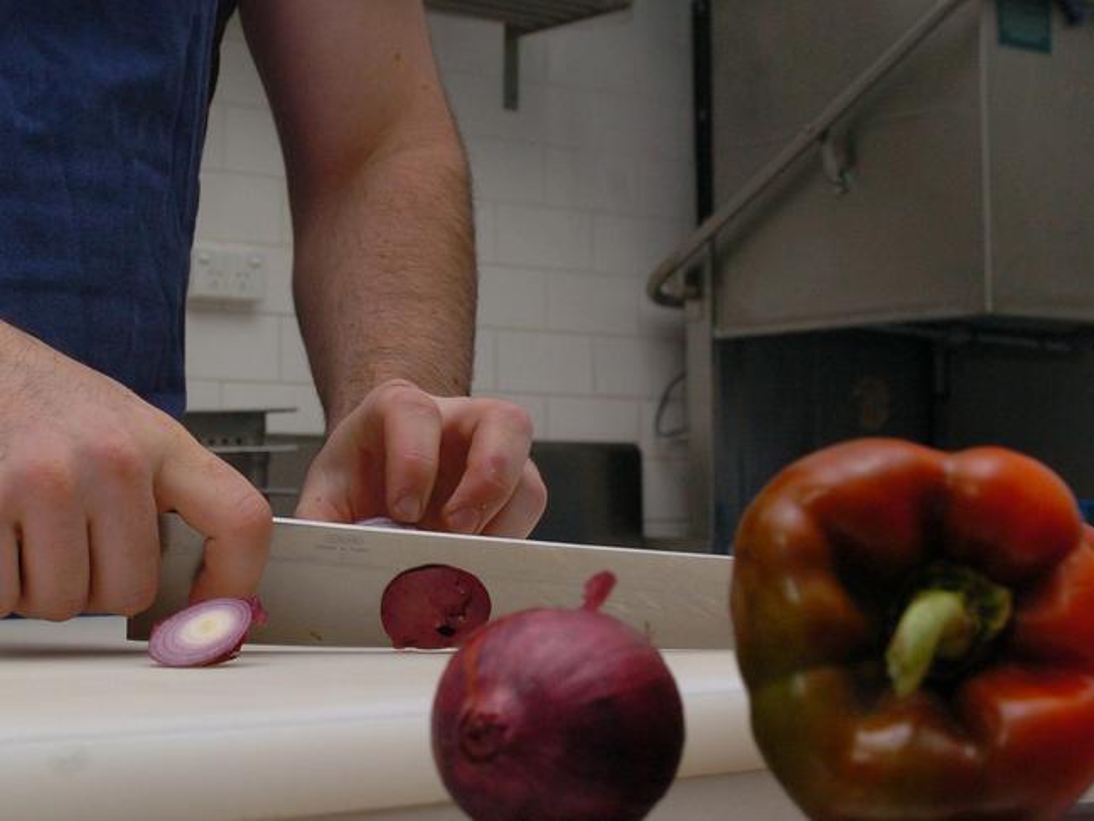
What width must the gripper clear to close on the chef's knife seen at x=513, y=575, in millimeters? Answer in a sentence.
In reality, the chef's knife seen at x=513, y=575 is 54 millimeters wide.
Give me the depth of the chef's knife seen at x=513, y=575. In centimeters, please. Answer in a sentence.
From the lens, the chef's knife seen at x=513, y=575 is about 104.5 centimeters away.
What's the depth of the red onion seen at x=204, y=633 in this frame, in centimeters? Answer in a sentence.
Seen from the camera, the red onion seen at x=204, y=633 lies at a depth of 94.9 centimeters.
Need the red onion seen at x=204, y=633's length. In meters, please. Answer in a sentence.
In the real world, the longest dimension of the red onion seen at x=204, y=633 is about 0.046 meters.
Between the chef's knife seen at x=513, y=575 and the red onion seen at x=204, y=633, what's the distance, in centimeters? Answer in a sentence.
A string stretched from the chef's knife seen at x=513, y=575 to the red onion seen at x=204, y=633 would measure 15.1 centimeters.
